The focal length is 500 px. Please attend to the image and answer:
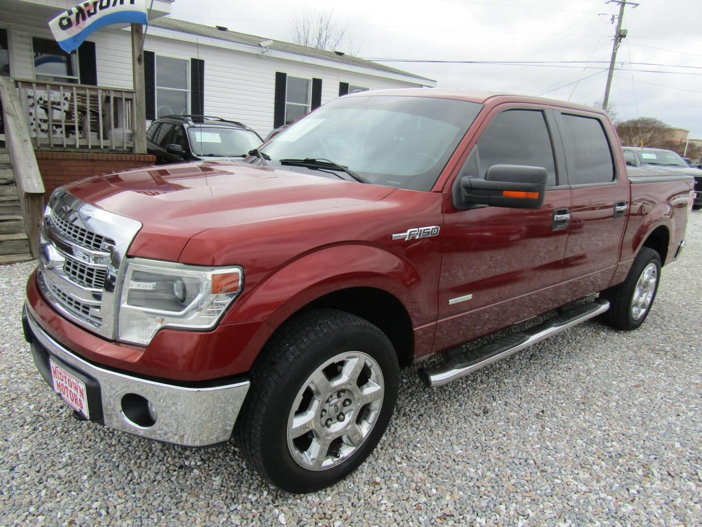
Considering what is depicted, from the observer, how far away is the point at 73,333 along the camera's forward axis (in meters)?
2.03

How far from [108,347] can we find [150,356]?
0.69ft

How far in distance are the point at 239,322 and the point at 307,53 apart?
14.3m

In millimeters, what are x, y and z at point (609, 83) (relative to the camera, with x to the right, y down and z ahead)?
(14701, -10259, 28219)

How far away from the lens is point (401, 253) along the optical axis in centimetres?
236

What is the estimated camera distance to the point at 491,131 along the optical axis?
2906 mm

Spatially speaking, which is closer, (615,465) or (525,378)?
(615,465)

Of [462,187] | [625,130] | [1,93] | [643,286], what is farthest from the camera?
[625,130]

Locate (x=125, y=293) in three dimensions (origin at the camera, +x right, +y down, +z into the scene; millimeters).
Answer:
(-851, 111, 1867)

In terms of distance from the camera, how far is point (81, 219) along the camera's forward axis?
2121mm

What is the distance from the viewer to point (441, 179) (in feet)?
8.45

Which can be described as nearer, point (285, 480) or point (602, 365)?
point (285, 480)

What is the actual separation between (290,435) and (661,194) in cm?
408

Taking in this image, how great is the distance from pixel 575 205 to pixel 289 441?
2.48m

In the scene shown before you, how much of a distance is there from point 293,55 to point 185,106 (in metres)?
3.52

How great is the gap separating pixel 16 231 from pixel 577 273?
240 inches

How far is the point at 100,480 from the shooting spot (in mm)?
2316

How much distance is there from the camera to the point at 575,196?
340cm

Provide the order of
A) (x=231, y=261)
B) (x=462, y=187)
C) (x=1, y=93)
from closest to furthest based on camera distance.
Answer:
(x=231, y=261) → (x=462, y=187) → (x=1, y=93)

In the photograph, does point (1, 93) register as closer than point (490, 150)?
No

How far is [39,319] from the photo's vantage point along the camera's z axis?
2.24 metres

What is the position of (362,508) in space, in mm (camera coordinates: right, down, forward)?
(55, 1117, 2264)

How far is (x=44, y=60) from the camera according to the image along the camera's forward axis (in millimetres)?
10227
